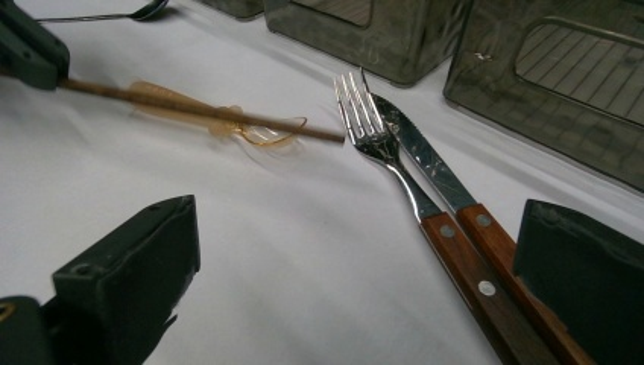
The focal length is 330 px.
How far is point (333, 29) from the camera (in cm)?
23.3
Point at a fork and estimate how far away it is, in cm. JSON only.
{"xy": [520, 345], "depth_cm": 10.9}
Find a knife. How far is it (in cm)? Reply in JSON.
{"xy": [492, 241], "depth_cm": 13.5}
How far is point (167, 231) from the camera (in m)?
0.07
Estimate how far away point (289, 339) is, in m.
0.12
